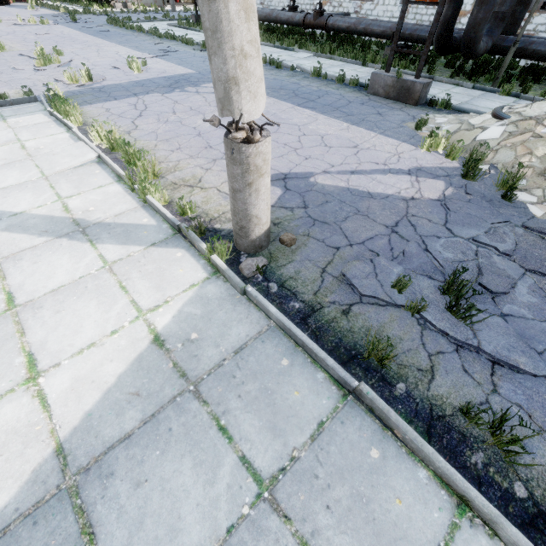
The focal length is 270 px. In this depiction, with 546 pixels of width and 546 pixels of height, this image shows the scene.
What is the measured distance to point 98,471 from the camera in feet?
6.57

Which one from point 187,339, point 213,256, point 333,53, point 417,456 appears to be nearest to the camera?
point 417,456

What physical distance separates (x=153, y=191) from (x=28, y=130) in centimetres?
480

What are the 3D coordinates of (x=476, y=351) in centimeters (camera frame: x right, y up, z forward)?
(204, -79, 273)

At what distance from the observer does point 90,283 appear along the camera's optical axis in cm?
323

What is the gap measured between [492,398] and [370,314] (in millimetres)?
1241

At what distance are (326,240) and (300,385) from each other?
2.10 metres

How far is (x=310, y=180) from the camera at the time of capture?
5023mm

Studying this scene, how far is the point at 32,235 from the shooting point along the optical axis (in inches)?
150

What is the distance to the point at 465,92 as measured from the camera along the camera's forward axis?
373 inches

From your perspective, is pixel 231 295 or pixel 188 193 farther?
pixel 188 193

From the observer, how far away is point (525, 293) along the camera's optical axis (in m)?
3.26

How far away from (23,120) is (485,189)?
10.4m

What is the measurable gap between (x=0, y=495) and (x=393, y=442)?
9.45 feet

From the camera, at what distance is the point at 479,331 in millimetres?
2842

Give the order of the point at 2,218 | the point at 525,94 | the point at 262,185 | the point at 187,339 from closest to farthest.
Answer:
1. the point at 187,339
2. the point at 262,185
3. the point at 2,218
4. the point at 525,94

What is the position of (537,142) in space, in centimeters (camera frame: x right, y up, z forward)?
(490, 242, 505)

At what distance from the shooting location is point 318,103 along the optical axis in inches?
324

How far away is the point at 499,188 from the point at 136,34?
21.7 m

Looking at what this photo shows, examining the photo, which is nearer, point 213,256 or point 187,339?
point 187,339

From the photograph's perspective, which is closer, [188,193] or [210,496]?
[210,496]

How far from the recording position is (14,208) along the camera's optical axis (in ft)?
13.9

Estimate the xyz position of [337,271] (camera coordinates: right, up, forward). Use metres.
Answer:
(0.81, 0.02, 3.45)
